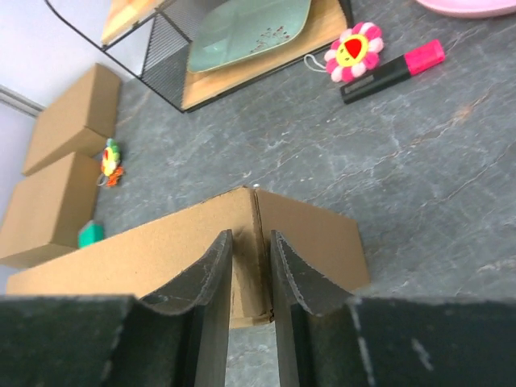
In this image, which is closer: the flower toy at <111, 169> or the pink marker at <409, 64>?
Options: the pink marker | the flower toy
the pink marker
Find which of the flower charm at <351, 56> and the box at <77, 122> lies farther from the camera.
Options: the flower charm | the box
the box
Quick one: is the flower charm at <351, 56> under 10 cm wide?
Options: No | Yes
Yes
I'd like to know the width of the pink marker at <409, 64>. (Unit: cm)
2.4 cm
